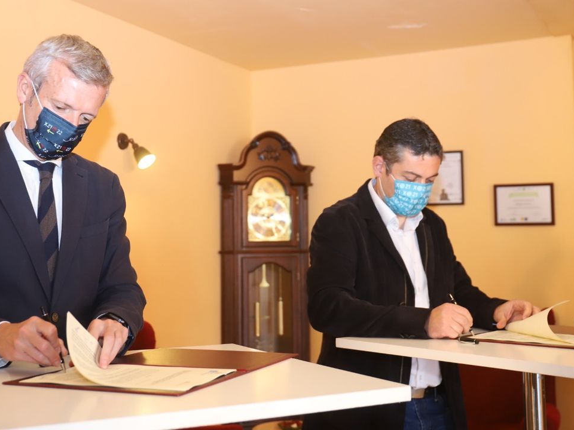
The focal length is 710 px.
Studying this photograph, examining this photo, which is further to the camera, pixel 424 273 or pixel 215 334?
pixel 215 334

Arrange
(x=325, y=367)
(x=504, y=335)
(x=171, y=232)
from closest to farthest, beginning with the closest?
(x=325, y=367)
(x=504, y=335)
(x=171, y=232)

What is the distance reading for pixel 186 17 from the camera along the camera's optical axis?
425 centimetres

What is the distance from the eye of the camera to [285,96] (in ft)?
18.2

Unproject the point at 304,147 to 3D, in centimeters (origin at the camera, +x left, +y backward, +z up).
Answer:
(-13, -549, 53)

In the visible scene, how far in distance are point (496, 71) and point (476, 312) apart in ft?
9.81

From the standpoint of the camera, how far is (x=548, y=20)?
14.3 ft

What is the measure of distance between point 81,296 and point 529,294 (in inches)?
150

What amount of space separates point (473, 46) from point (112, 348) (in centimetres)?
421

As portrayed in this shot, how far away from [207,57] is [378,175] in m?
2.93

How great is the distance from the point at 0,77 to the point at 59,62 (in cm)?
203

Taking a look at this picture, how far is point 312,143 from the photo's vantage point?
5.47m

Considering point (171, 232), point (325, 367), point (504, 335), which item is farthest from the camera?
point (171, 232)

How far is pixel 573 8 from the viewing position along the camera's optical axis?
4099mm

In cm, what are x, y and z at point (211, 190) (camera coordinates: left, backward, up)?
(54, -506, 17)

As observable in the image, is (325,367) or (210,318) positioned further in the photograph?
(210,318)

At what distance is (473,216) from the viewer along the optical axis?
4980 mm

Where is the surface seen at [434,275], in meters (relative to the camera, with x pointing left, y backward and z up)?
(-0.49, -2.36, -0.20)

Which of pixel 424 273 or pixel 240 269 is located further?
pixel 240 269

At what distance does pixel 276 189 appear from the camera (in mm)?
5128

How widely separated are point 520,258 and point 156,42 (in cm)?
282

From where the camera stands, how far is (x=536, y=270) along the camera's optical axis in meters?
4.79

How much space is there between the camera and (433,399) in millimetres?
2174
